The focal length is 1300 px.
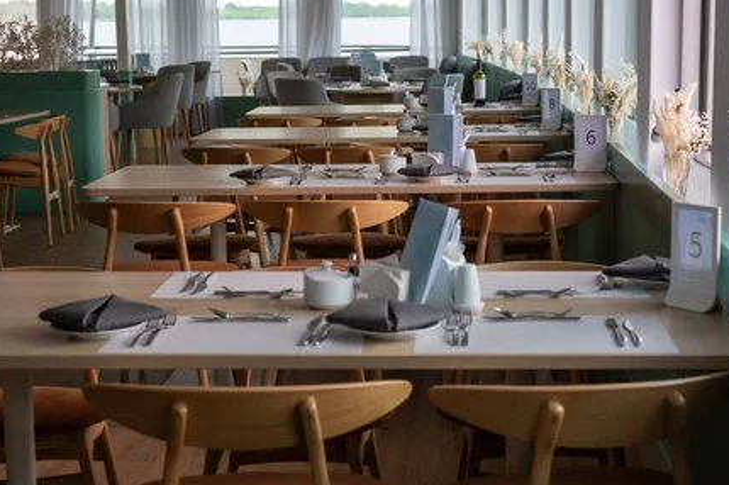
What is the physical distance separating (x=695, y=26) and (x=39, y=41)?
18.4ft

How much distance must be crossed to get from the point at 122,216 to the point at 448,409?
262cm

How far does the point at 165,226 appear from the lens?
4645mm

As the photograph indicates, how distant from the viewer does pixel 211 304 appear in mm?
3057

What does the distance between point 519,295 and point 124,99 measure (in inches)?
465

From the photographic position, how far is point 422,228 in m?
3.02

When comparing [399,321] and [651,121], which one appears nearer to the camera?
[399,321]

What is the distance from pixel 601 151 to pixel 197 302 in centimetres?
284

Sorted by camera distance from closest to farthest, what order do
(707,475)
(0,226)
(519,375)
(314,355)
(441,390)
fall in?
(441,390), (314,355), (707,475), (519,375), (0,226)

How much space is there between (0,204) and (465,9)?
9.25m

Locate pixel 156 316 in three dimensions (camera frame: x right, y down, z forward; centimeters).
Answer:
(-45, 16, 284)

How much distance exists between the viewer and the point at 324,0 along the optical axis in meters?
18.6

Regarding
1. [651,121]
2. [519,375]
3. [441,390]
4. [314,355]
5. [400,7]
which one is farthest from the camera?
[400,7]

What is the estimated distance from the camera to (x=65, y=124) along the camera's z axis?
8691 mm

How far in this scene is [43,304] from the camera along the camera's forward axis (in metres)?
3.08

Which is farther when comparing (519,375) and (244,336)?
(519,375)

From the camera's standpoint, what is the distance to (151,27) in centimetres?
1834

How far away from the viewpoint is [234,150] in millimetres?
6213

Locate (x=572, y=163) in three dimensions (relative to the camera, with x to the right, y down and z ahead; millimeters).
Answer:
(923, -350, 5760)

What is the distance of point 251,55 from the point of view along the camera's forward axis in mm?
19557

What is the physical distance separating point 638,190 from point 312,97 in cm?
746

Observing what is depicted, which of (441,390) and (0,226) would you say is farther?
(0,226)

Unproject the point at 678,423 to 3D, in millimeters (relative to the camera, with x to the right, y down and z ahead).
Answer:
(531, 305, 2186)
